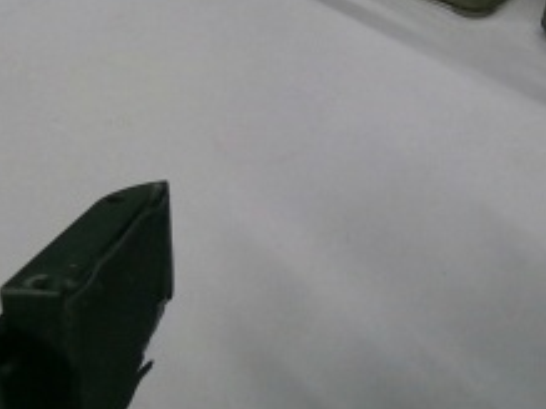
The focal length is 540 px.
[INFO] camera-to-spot at column 387, row 362 distance (inches): 5.3
[INFO] shallower of the spot at column 56, row 173 and the spot at column 482, row 225: spot at column 482, row 225
[INFO] 3D distance between the spot at column 56, row 173 and the spot at column 482, row 225 (inches): 5.6
[INFO] viewer distance to the spot at column 268, row 278 (inches): 6.1
[INFO] camera range to the spot at column 542, row 295 (inches): 5.4
[INFO] farther object (the spot at column 200, row 357 | the spot at column 258, row 28): spot at column 258, row 28
[INFO] real distance the spot at column 200, row 357 to the spot at column 387, row 362 (inches): 1.9
